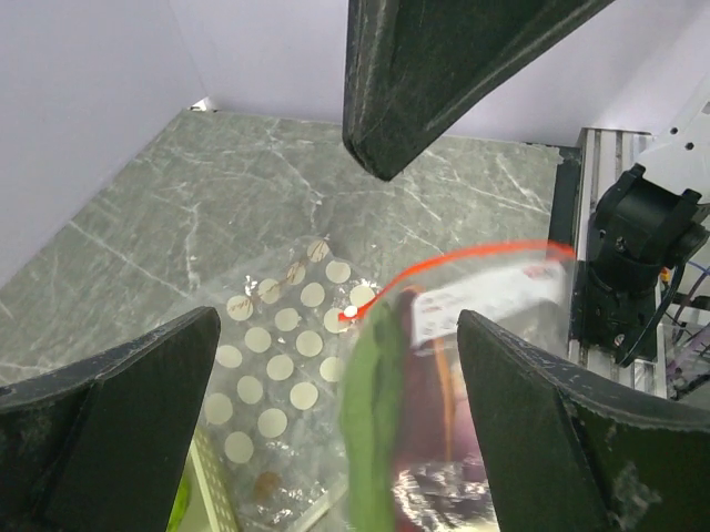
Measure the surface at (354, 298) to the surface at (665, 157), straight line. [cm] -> 33.3 cm
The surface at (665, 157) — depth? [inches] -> 14.2 in
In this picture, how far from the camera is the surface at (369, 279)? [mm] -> 539 mm
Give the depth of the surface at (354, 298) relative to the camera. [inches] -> 20.6 in
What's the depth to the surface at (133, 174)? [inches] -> 29.3 in
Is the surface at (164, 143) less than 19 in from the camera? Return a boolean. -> false
